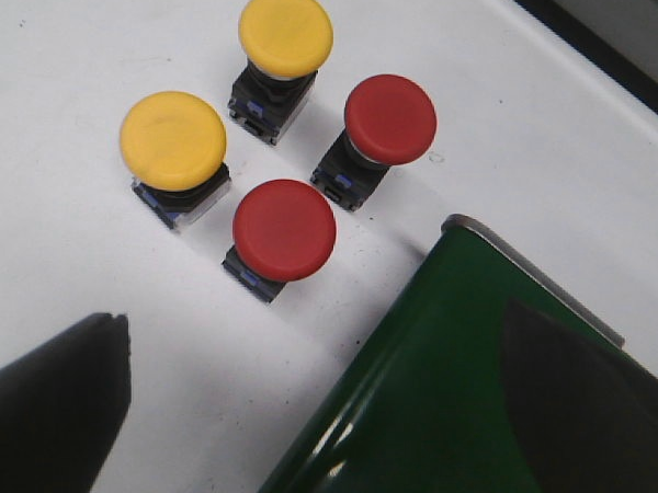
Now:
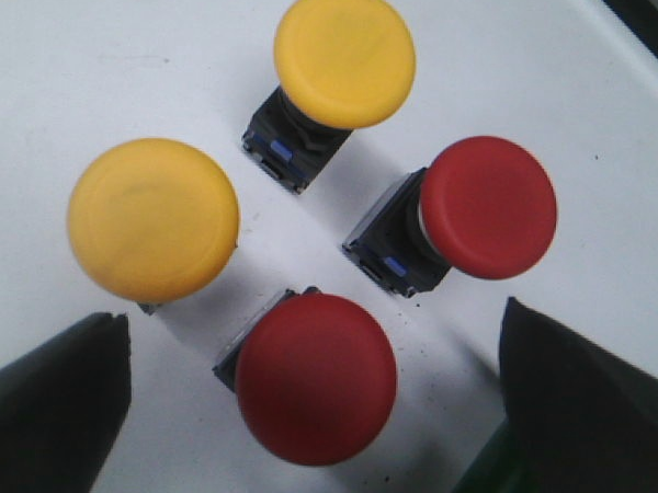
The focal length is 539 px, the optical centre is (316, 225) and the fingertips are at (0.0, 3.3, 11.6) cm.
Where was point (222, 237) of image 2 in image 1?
[215, 148]
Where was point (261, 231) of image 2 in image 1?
[249, 174]
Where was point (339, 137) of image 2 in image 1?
[292, 90]
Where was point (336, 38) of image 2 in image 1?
[278, 21]
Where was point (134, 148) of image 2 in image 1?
[155, 97]
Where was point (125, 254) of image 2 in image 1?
[156, 159]
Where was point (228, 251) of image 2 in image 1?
[220, 158]
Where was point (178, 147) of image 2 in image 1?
[182, 95]
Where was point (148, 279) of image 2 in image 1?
[171, 173]
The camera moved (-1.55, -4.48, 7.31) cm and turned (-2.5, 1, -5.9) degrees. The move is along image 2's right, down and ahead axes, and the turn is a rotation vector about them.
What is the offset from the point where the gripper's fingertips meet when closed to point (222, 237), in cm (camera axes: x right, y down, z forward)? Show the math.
Same point in image 1: (215, 148)
Lens distortion: small
Without the rotation = (215, 148) rotated by (2.5, -1, 5.9) degrees = (214, 113)
Disparity in y = 113 - 237 = -124 px
Pixels from centre = 113 - 225 = -112 px
Depth = (focal length * move down - pixels from centre * move ahead) / disparity = (539 * (-4.48) - (-112) * 7.31) / (-124) = (-2414.72 - (-818.72)) / (-124) = -1596 / (-124) = 12.9 cm
Right of the camera = (x - centre x) * depth / focal length = (222 - 316) * 12.9 / 539 = -2.2 cm
Down from the camera = (y - centre y) * depth / focal length = (237 - 225) * 12.9 / 539 = 0.3 cm
From the fingertips = (right, down, depth) - fingertips = (-2.2, 0.3, 12.9) - (0.0, 3.3, 11.6) = (-2.2, -3.0, 1.3) cm
Is that point where the fingertips would close? no
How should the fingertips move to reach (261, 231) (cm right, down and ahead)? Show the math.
Same point in image 1: (249, 174)
Lens distortion: small
Without the rotation = (249, 174) rotated by (2.5, -1, 5.9) degrees = (246, 143)
Disparity in y = 143 - 231 = -88 px
Pixels from centre = 143 - 225 = -82 px
Depth = (focal length * move down - pixels from centre * move ahead) / disparity = (539 * (-4.48) - (-82) * 7.31) / (-88) = (-2414.72 - (-599.42)) / (-88) = -1815.3 / (-88) = 20.6 cm
Right of the camera = (x - centre x) * depth / focal length = (261 - 316) * 20.6 / 539 = -2.1 cm
Down from the camera = (y - centre y) * depth / focal length = (231 - 225) * 20.6 / 539 = 0.2 cm
From the fingertips = (right, down, depth) - fingertips = (-2.1, 0.2, 20.6) - (0.0, 3.3, 11.6) = (-2.1, -3.1, 9.0) cm
Is that point where the fingertips would close? no
